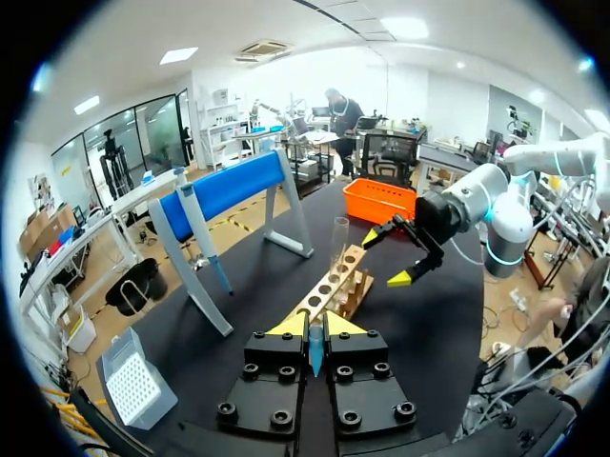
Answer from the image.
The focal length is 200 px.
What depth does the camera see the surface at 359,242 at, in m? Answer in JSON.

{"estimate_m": 0.574}

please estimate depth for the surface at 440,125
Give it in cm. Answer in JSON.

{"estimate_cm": 356.7}

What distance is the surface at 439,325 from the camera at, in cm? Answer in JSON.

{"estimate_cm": 34.2}

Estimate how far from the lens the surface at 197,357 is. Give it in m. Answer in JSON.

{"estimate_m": 0.295}

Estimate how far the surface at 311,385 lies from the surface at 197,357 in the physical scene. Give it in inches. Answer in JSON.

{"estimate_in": 8.8}

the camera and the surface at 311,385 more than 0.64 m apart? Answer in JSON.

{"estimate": false}

